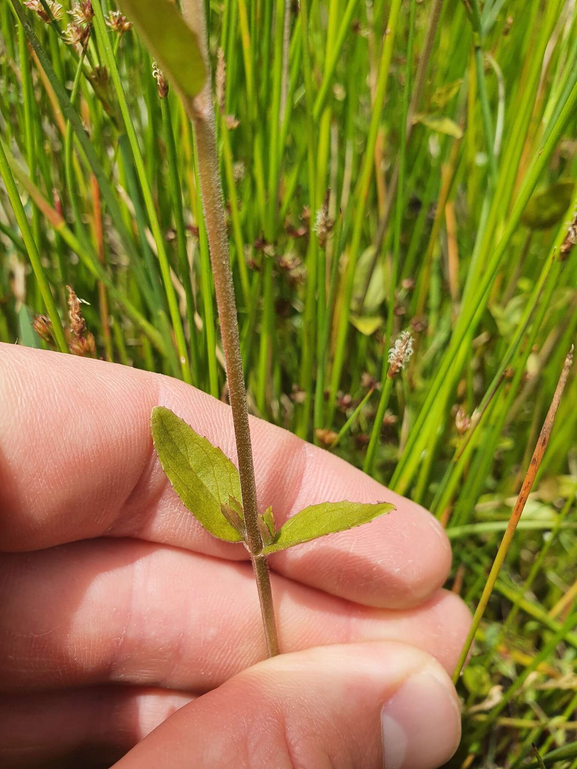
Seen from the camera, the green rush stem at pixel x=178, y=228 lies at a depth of 20 cm.
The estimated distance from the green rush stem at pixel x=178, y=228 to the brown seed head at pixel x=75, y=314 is 4 cm.
